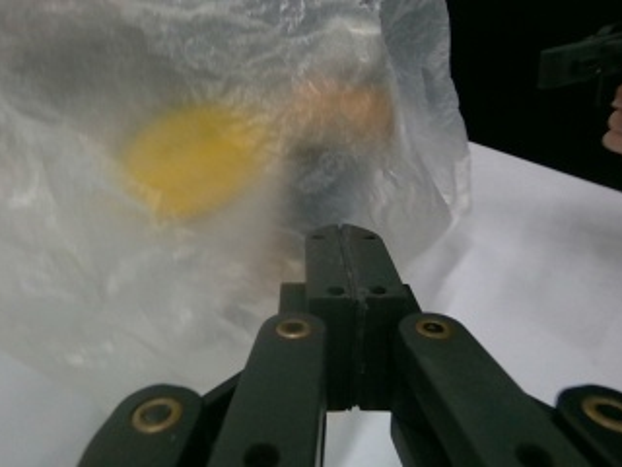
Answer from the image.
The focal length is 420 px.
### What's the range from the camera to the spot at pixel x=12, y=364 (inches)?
8.6 inches

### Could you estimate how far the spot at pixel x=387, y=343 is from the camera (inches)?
3.2 inches

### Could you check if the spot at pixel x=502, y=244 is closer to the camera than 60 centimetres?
Yes

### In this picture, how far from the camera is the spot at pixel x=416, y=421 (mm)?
69 millimetres

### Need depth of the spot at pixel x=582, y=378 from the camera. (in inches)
10.7 inches

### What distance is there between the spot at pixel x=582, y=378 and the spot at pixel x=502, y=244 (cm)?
14.5 centimetres

